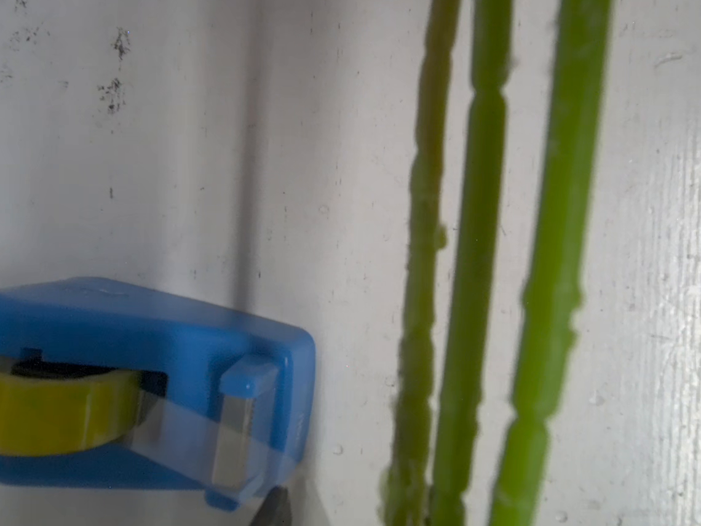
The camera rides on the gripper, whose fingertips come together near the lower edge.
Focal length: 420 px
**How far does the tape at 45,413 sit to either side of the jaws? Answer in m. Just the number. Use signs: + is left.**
0.083

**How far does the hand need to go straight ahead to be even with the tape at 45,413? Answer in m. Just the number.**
0.021

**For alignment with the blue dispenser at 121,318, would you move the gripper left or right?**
left

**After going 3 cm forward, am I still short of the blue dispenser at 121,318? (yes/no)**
yes

